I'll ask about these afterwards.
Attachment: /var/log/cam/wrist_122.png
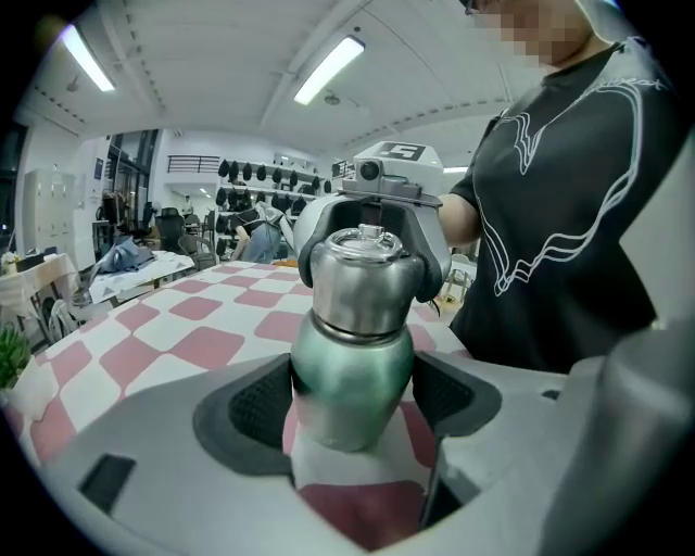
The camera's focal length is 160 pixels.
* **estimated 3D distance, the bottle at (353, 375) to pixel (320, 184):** 336.8 cm
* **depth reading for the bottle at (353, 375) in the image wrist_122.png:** 6.5 cm
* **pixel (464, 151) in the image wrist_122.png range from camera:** 236.1 cm
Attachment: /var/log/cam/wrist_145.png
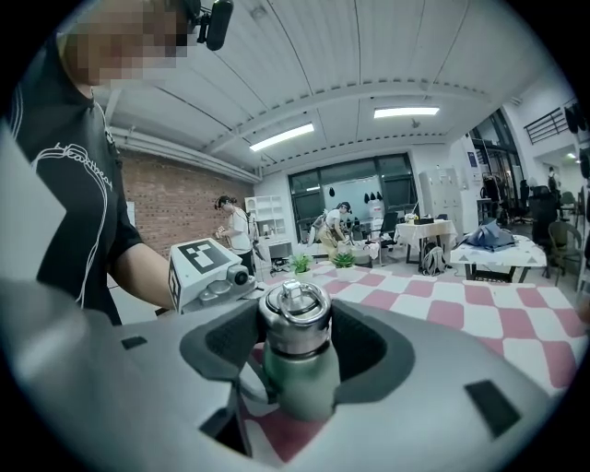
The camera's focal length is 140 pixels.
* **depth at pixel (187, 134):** 174.9 cm
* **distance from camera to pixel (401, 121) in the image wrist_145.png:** 198.8 cm
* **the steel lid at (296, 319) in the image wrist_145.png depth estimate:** 8.2 cm
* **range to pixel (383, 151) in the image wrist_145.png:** 288.4 cm
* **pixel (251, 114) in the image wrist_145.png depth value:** 177.6 cm
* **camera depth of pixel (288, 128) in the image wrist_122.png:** 250.3 cm
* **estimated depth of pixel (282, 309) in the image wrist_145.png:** 8.9 cm
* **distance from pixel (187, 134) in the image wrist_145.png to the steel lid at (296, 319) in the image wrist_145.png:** 306.7 cm
